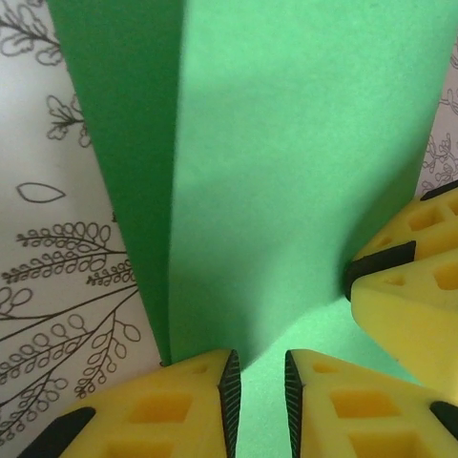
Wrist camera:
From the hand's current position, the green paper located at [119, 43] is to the left.
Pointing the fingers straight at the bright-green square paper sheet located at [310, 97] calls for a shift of 0.4 in to the right and 2.4 in up.
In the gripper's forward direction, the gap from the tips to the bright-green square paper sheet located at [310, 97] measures 0.8 in.
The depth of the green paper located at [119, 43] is 2.5 in.
